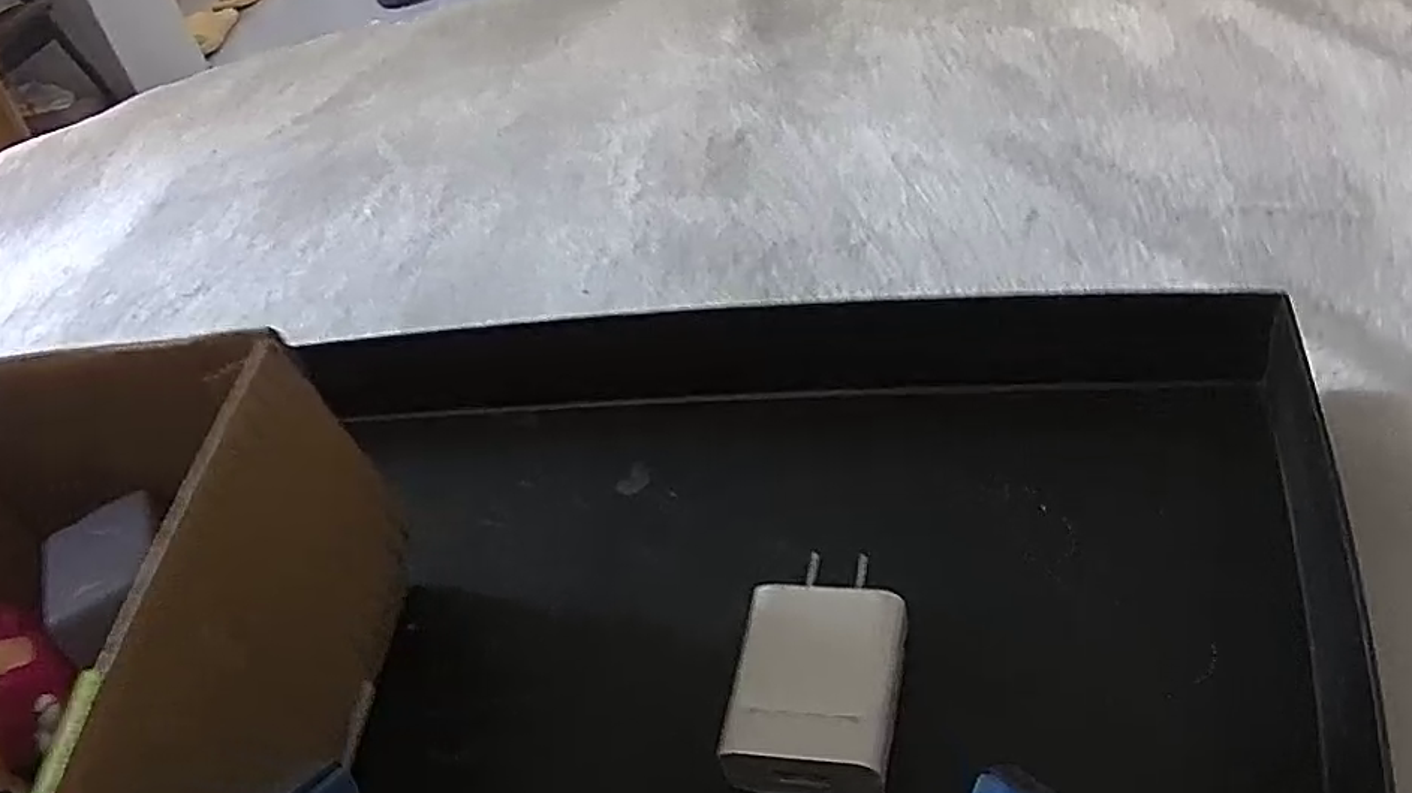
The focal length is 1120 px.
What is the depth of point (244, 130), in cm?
60.9
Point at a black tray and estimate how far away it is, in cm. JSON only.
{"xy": [1306, 452], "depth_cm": 24.4}
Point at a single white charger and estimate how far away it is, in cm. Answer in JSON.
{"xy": [815, 694], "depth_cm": 24.2}
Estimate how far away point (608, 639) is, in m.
0.289
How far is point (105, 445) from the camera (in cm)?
28.9
